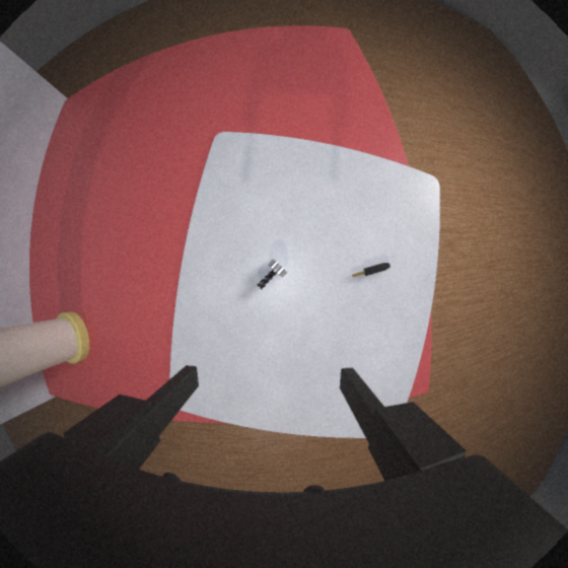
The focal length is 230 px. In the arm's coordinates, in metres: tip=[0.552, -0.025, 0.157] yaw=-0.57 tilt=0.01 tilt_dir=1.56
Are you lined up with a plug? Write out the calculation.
Plug: at (373, 269)
Going straight down, the gripper lands at: (275, 334)
Gap right in the picture ≈ 0.123 m
Gap up in the picture ≈ 0.082 m
Picture right, in the arm's axes = (cos(yaw), sin(yaw)) = (cos(-0.57), sin(-0.57)) = (0.842, -0.540)
Picture up, in the arm's axes = (-sin(yaw), cos(yaw)) = (0.540, 0.842)
Move = gap right · picture right + gap up · picture up = 0.123 · (0.842, -0.540) + 0.082 · (0.540, 0.842) = (0.148, 0.003) m
New position = tip + move = (0.552, -0.025) + (0.148, 0.003) = (0.700, -0.022) m
Distance to move = √(0.148² + 0.003²) = 0.148 m
Lined up (within 0.02 m)? 0.148 ≥ 0.02, so no
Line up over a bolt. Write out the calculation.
Bolt: at (275, 270)
Going straight down, the gripper lands at: (275, 334)
Gap right in the picture ≈ 0.001 m
Gap up in the picture ≈ 0.079 m
Picture right, in the arm's axes = (cos(yaw), sin(yaw)) = (cos(-0.57), sin(-0.57)) = (0.842, -0.540)
Picture up, in the arm's axes = (-sin(yaw), cos(yaw)) = (0.540, 0.842)
Move = gap right · picture right + gap up · picture up = 0.001 · (0.842, -0.540) + 0.079 · (0.540, 0.842) = (0.044, 0.066) m
New position = tip + move = (0.552, -0.025) + (0.044, 0.066) = (0.596, 0.041) m
Distance to move = √(0.044² + 0.066²) = 0.079 m
Lined up before the move (within 0.02 m)? 0.079 ≥ 0.02, so no
